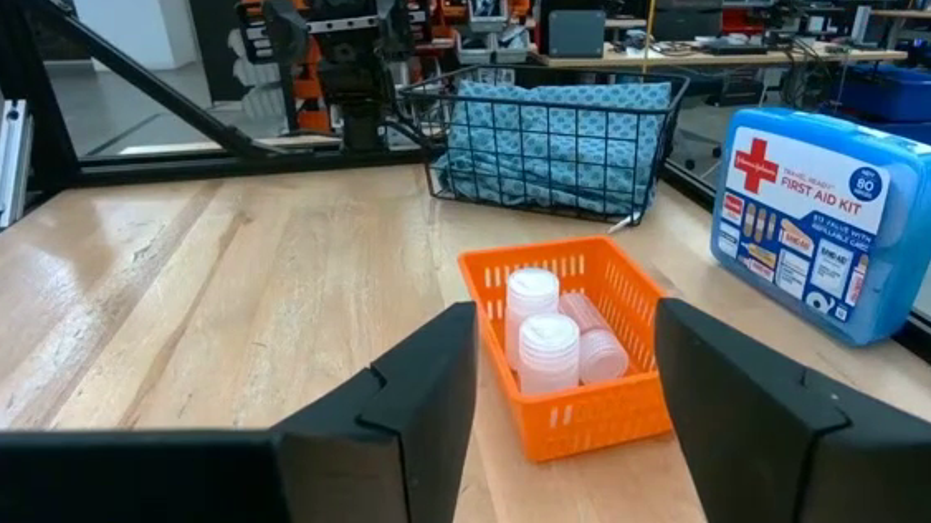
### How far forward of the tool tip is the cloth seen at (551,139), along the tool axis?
17.2 in more.

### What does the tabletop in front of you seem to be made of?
Wood

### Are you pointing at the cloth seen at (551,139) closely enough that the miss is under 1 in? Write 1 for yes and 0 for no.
0

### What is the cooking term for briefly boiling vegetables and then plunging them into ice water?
Blanching

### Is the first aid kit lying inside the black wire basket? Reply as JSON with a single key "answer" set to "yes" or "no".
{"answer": "no"}

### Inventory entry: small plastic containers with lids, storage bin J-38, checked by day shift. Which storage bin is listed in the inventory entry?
J-38

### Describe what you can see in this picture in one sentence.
Two dark gripper fingers reach over a wooden table toward an orange plastic basket of translucent containers, with a wire basket holding a blue patterned cloth and a blue first aid kit further back.

